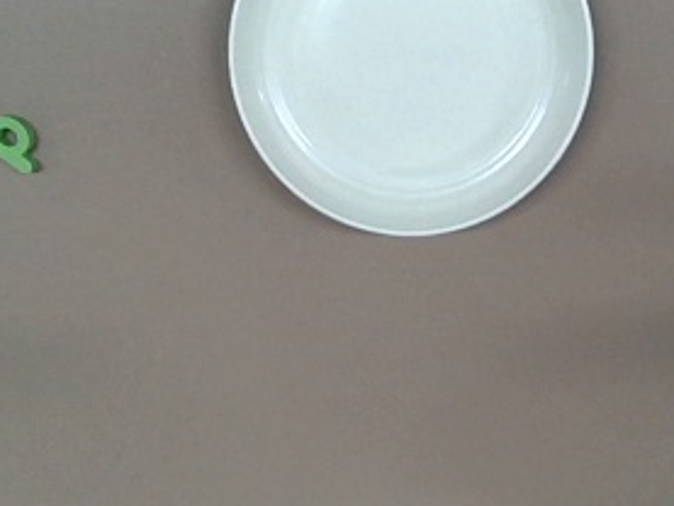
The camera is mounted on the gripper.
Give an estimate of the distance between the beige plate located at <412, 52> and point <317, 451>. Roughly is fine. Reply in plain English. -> Close to 26 centimeters.
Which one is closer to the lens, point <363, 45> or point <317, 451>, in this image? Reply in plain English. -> Point <363, 45> is nearer the lens.
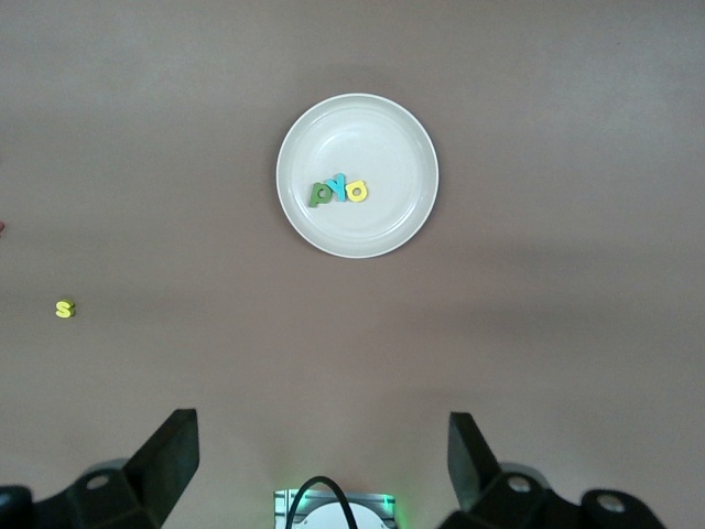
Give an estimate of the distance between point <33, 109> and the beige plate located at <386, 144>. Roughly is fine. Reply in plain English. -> Close to 44 centimeters.
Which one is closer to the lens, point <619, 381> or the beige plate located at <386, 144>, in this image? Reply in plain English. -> The beige plate located at <386, 144> is nearer the lens.
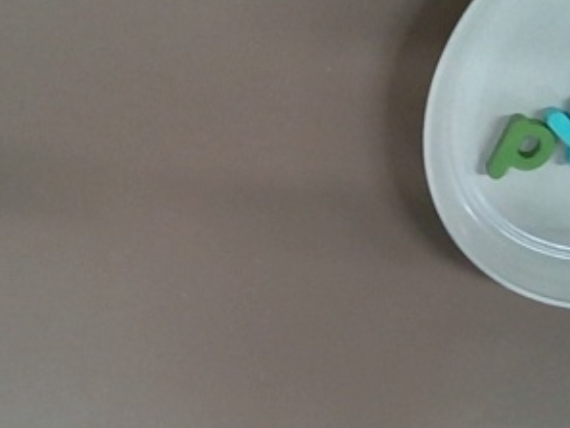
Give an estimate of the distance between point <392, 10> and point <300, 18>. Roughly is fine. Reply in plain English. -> Close to 4 centimeters.
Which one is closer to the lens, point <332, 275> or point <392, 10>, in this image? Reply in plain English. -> Point <392, 10> is nearer the lens.
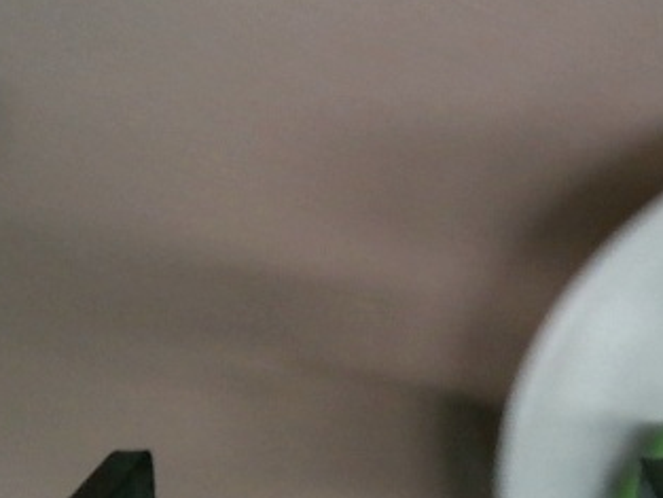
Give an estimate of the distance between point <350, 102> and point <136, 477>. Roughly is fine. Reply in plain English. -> Close to 10 centimeters.
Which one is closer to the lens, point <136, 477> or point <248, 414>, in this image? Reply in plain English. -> Point <136, 477> is nearer the lens.
